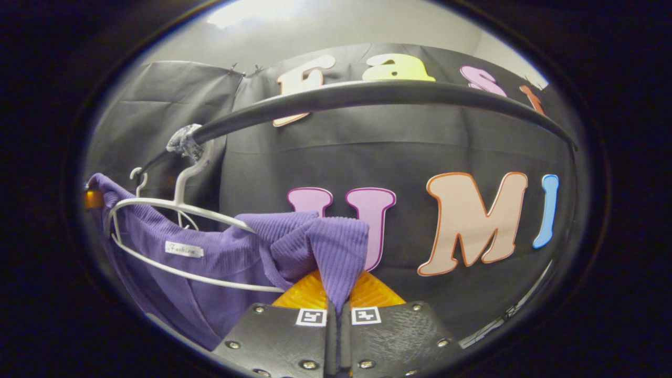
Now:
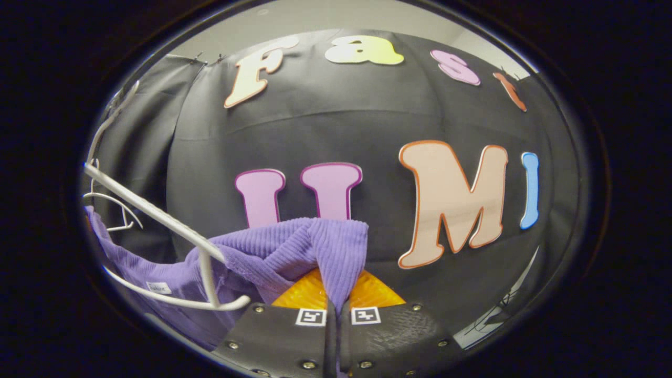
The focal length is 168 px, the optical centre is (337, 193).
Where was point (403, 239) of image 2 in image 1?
[424, 253]
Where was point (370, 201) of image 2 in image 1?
[401, 221]
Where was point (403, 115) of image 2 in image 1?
[434, 146]
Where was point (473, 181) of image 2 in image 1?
[490, 207]
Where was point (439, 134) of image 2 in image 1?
[464, 163]
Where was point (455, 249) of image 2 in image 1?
[468, 263]
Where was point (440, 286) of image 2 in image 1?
[450, 296]
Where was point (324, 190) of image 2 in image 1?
[364, 209]
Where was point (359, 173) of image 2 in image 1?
[393, 197]
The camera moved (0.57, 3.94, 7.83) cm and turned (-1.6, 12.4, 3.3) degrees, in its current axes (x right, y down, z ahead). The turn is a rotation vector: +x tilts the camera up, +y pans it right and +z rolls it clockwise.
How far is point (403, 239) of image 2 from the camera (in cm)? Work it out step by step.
In image 1: (424, 253)
Lens distortion: too large to triangulate
Depth by eye ≈ 31.7 cm
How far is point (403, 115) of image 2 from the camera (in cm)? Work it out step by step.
In image 1: (434, 146)
Lens distortion: too large to triangulate
Depth by eye ≈ 31.0 cm
